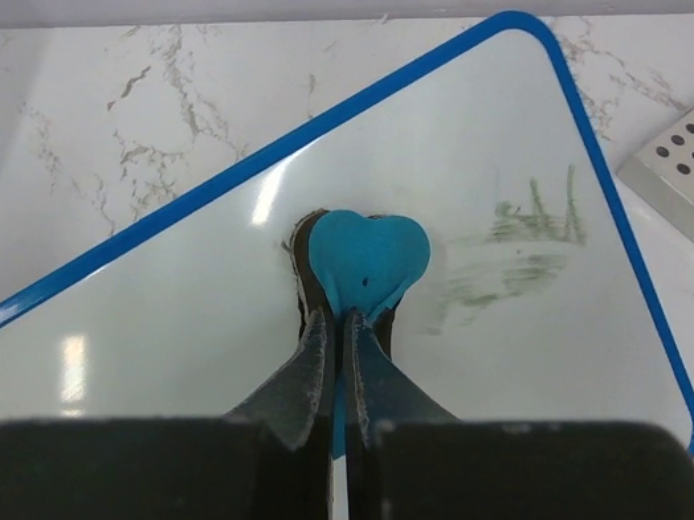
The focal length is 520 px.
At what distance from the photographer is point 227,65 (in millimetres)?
366

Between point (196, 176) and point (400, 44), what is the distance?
172mm

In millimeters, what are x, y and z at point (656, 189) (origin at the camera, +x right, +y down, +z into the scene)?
(182, -41, 301)

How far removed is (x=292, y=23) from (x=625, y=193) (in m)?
0.259

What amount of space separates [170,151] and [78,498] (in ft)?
1.097

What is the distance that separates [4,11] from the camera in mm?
378

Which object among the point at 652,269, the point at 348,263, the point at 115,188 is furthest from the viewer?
the point at 115,188

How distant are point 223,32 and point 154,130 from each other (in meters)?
0.095

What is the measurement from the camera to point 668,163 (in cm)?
29.8

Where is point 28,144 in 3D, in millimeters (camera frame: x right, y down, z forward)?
(-215, -78, 346)

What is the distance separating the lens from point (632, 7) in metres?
0.376

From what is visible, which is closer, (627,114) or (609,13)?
(627,114)

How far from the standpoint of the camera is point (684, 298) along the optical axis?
0.940ft

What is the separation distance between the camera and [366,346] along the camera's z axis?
0.114m

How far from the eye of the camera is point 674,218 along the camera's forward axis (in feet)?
0.984

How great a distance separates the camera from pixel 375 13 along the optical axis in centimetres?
38.0

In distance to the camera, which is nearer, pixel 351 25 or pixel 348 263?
pixel 348 263
